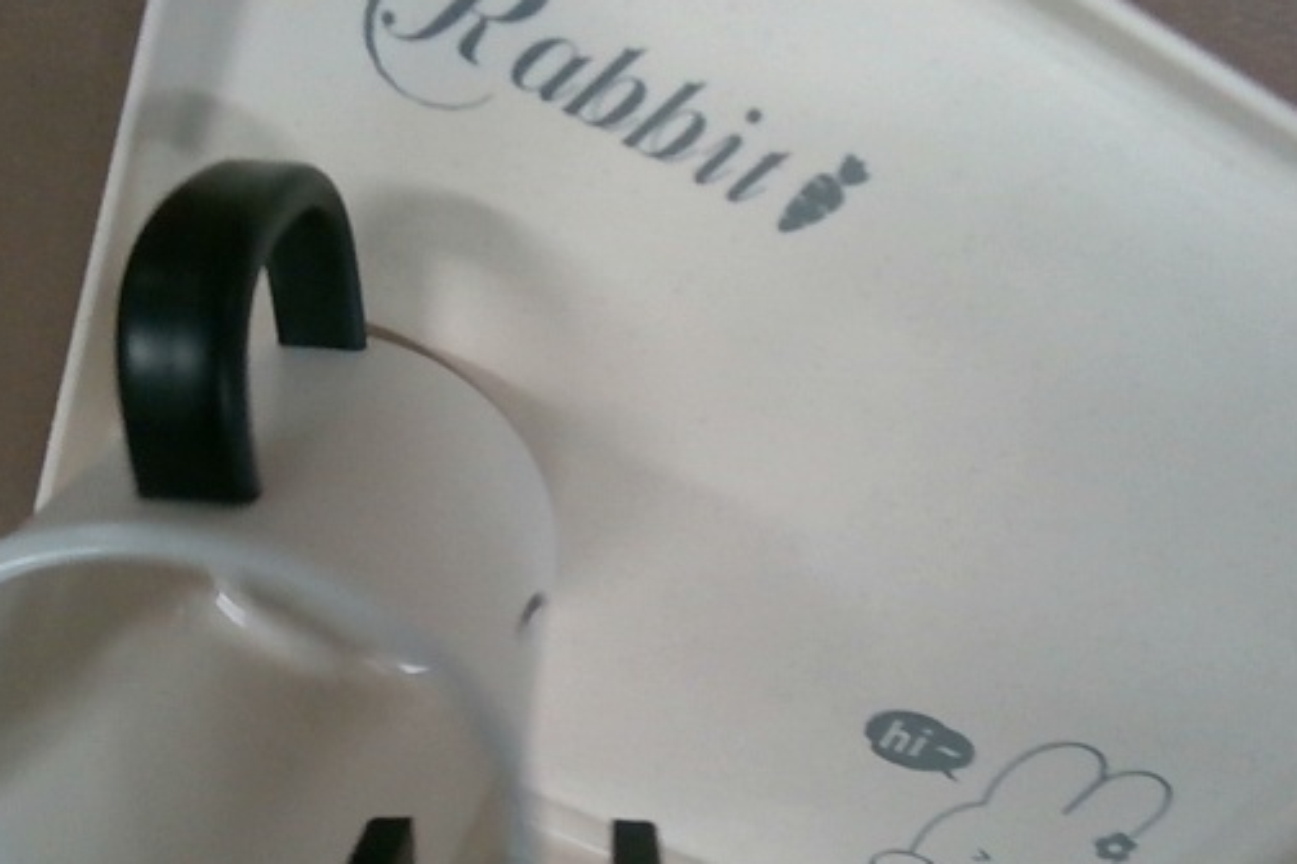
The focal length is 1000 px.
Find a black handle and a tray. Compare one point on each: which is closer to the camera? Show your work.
Black handle: at (238, 220), depth ≈ 12.1 cm
Tray: at (926, 328), depth ≈ 18.3 cm
Comparison: 12.1 < 18.3
Closer: black handle
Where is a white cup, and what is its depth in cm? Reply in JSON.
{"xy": [248, 646], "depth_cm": 22.2}
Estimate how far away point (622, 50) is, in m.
0.163
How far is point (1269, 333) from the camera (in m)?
0.178
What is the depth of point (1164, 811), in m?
0.239
